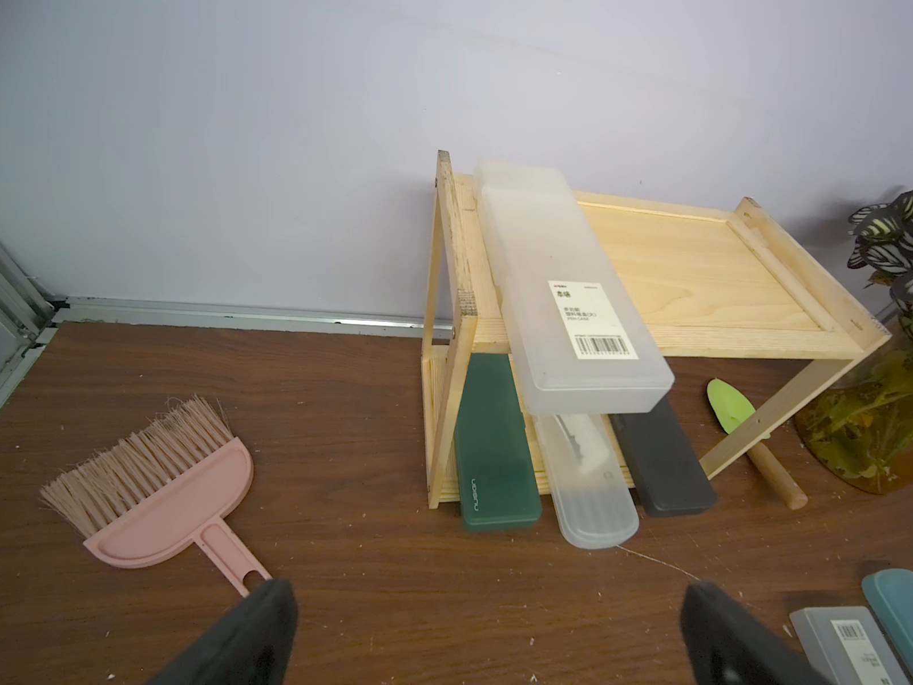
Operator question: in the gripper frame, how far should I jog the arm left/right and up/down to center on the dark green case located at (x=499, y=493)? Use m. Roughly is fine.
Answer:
0.01 meters to the right, then 0.16 meters down
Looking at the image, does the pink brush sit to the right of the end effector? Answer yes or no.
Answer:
no
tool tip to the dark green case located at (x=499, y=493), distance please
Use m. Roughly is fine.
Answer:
approximately 0.25 meters
